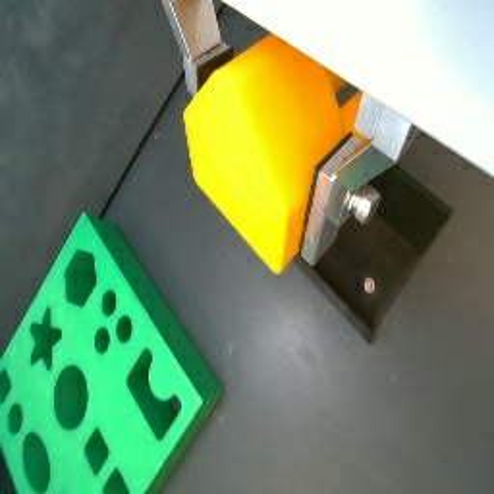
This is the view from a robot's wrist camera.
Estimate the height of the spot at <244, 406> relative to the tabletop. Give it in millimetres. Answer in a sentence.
Relative to the tabletop, the height of the spot at <244, 406> is 0mm.
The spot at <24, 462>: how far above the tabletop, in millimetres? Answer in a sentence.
Relative to the tabletop, the height of the spot at <24, 462> is 49mm.
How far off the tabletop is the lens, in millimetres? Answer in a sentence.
The camera is 316mm above the tabletop.
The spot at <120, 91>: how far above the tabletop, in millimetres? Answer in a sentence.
Relative to the tabletop, the height of the spot at <120, 91> is 44mm.
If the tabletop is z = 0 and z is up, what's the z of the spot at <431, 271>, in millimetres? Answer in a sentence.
Relative to the tabletop, the height of the spot at <431, 271> is 0mm.
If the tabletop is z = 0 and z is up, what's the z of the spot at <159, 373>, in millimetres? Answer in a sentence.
Relative to the tabletop, the height of the spot at <159, 373> is 50mm.
